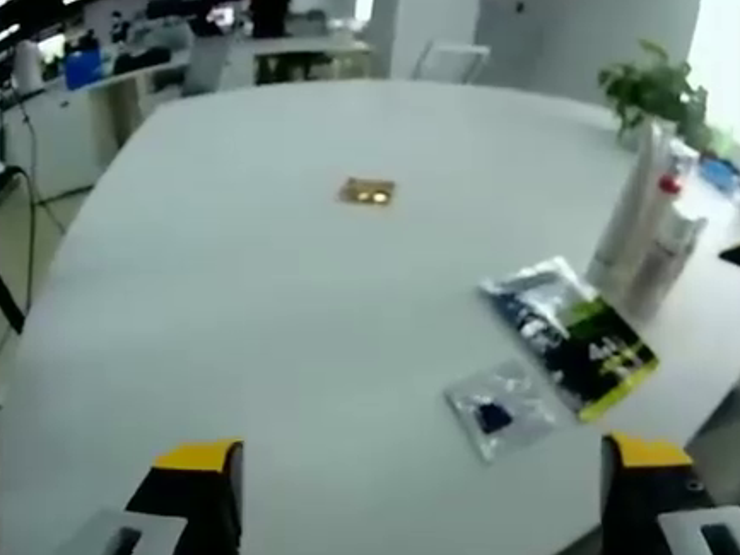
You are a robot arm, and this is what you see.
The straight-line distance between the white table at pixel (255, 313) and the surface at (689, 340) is 434 mm.
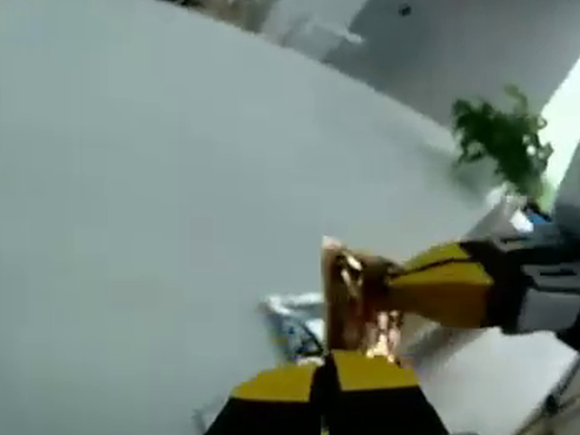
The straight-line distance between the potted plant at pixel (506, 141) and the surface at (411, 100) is 2334 mm.
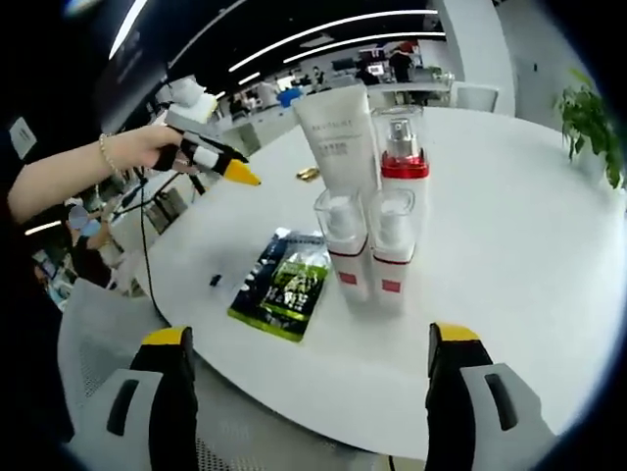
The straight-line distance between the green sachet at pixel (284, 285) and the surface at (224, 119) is 3973 mm.
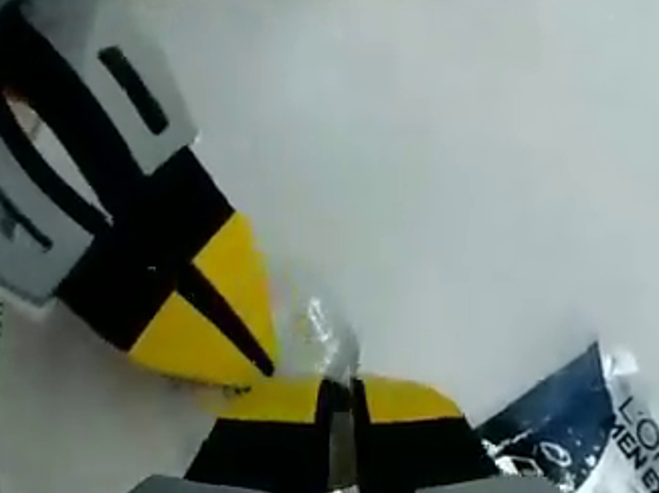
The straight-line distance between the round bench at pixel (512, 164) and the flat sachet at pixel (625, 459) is 146 mm.
